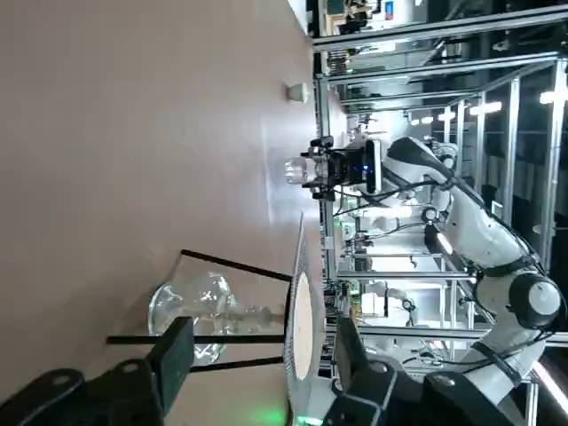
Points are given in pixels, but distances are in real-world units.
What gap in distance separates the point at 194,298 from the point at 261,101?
1.434 feet

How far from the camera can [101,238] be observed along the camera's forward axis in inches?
9.28

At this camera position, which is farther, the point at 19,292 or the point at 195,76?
the point at 195,76

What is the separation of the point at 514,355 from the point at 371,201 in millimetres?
466

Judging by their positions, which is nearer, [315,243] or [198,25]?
[198,25]

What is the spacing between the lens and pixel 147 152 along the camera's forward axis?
0.290m

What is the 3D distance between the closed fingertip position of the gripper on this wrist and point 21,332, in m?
0.132

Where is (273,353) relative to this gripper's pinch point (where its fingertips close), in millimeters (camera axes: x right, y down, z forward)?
(-13, 200, 478)

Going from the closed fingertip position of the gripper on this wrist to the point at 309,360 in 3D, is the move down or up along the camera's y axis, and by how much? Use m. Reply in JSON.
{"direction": "down", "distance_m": 0.087}

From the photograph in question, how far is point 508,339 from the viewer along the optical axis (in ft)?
2.510

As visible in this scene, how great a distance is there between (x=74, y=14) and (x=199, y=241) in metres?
0.229

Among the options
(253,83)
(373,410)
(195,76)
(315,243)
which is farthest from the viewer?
(315,243)

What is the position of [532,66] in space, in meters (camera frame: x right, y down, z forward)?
(1.341, -0.824, 1.851)

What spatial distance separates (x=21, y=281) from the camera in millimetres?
179

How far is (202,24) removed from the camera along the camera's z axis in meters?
0.395

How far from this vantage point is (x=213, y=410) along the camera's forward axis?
1.316ft

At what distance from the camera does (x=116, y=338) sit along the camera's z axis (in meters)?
0.245

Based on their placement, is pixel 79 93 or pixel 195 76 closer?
pixel 79 93

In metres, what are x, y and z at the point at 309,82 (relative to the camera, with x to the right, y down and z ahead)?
(0.084, -0.478, 1.217)

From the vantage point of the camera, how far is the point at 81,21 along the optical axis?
22.2 cm

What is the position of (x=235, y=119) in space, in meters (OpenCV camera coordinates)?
(-0.072, -0.143, 0.498)

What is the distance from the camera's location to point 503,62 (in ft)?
5.719

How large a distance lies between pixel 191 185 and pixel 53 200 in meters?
0.170

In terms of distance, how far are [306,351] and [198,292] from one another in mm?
112

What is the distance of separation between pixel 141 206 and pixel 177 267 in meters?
0.079

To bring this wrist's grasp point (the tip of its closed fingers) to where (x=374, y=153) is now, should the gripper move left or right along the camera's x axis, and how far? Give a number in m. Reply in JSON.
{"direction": "right", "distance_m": 0.188}

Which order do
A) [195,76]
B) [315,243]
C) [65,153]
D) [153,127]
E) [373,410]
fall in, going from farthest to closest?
[315,243]
[195,76]
[153,127]
[65,153]
[373,410]
